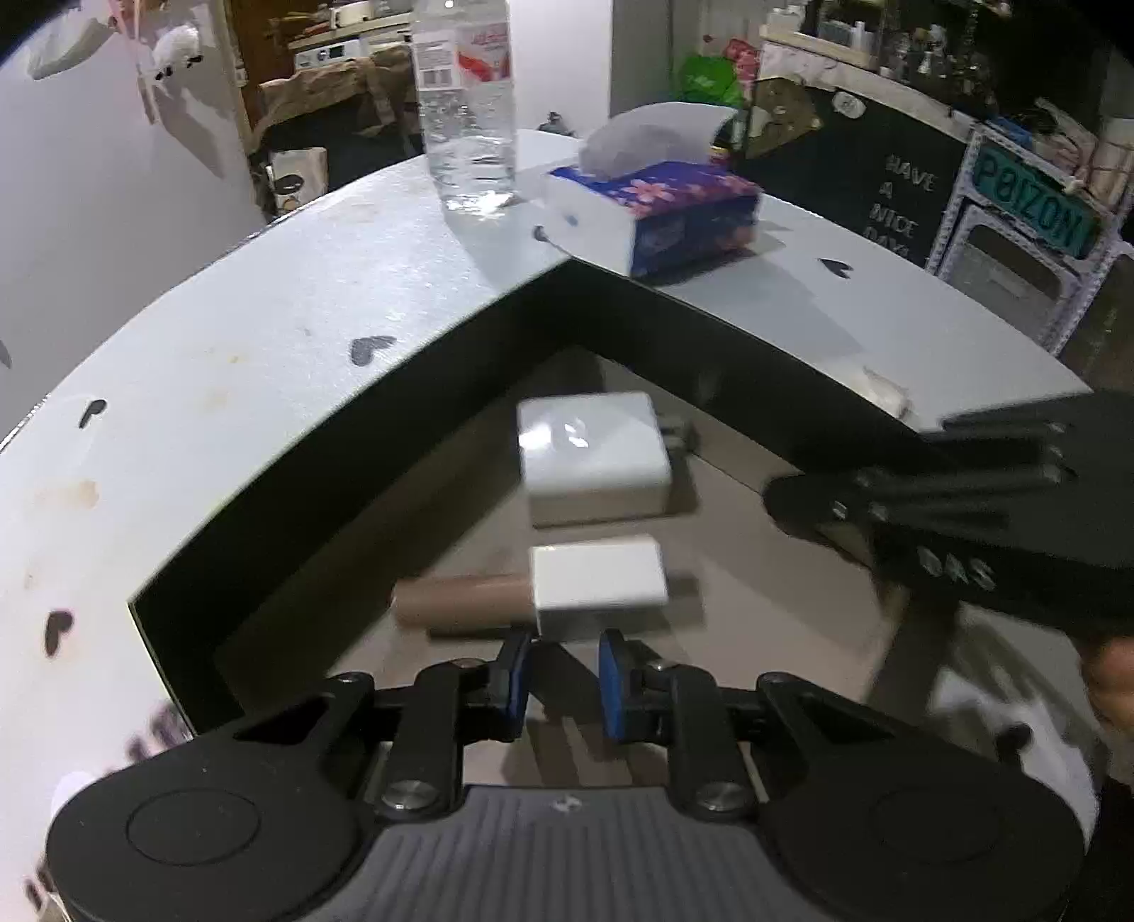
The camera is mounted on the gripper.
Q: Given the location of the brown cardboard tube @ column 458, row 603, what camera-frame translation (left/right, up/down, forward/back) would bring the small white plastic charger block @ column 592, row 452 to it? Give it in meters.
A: 0.043 metres left; 0.049 metres down; 0.020 metres back
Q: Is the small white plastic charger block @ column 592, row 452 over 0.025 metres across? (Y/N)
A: Y
